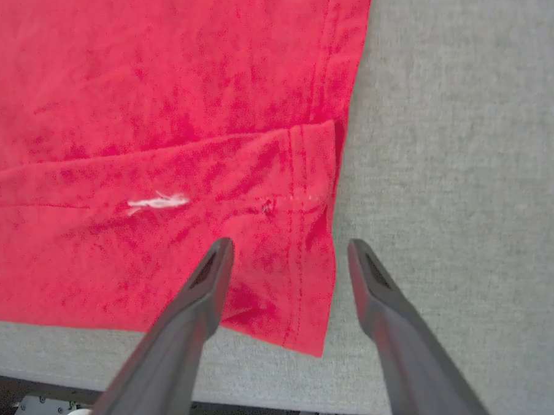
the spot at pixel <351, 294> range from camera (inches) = 5.3
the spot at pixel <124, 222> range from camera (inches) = 5.5
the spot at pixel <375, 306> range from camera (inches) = 3.1
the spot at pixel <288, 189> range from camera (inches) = 4.8
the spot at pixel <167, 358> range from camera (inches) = 2.5
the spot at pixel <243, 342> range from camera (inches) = 5.7
